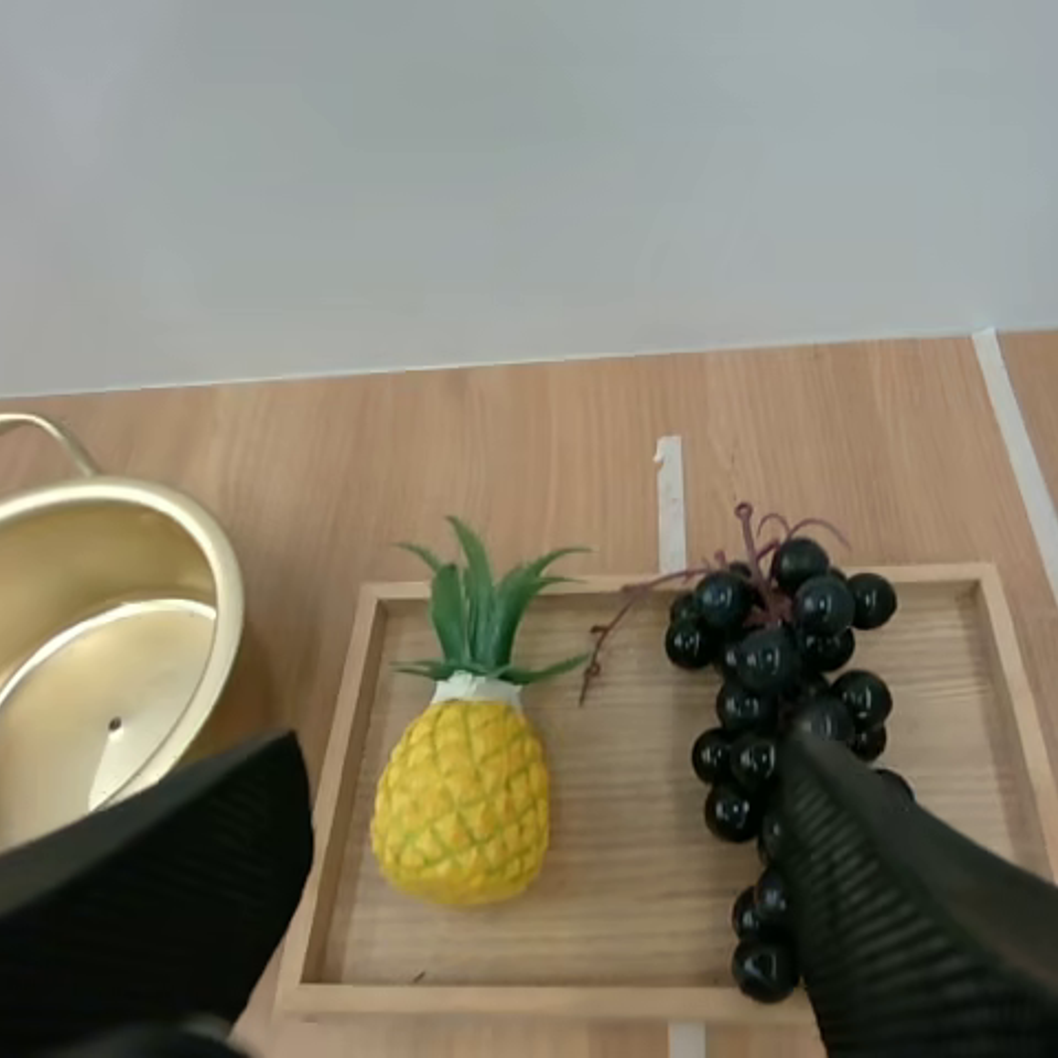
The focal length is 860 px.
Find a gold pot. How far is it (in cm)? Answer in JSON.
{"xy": [84, 594], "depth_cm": 37.2}
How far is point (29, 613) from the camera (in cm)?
36.3
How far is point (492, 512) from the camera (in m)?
0.407
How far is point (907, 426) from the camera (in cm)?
41.1
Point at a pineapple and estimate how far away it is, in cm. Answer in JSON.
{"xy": [461, 799], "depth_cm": 26.5}
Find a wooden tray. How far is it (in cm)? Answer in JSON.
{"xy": [622, 935], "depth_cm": 29.2}
